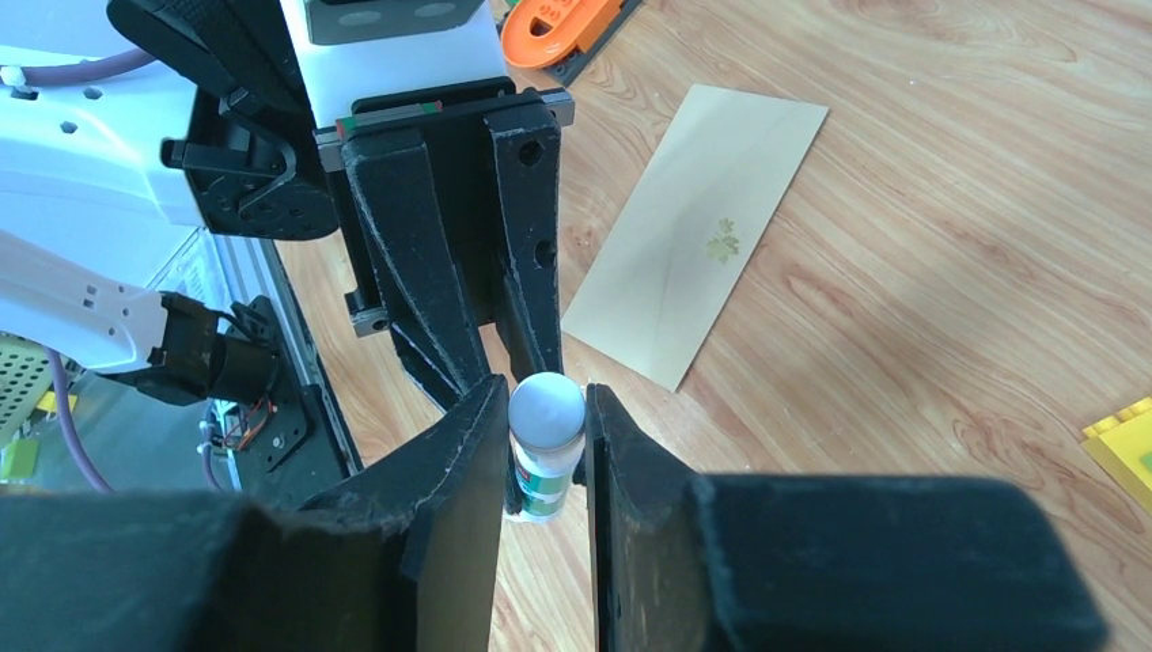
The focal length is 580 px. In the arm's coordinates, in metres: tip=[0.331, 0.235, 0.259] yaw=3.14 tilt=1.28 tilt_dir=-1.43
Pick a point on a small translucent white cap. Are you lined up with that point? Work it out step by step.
Small translucent white cap: at (545, 406)
Going straight down, the gripper lands at: (547, 393)
Error right in the image: about 0.002 m
Error up in the image: about -0.005 m
Image right, in the arm's axes = (cos(yaw), sin(yaw)) = (cos(3.14), sin(3.14)) = (-1.000, 0.002)
Image up, in the arm's axes = (-sin(yaw), cos(yaw)) = (-0.002, -1.000)
Move = error right * image right + error up * image up = 0.002 * (-1.000, 0.002) + (-0.005) * (-0.002, -1.000) = (-0.002, 0.005) m
Target = tip + move = (0.331, 0.235) + (-0.002, 0.005) = (0.329, 0.240) m
Length of the move = sqrt((-0.002)^2 + 0.005^2) = 0.005 m
Lined up (within 0.02 m)? 0.005 < 0.02, so yes
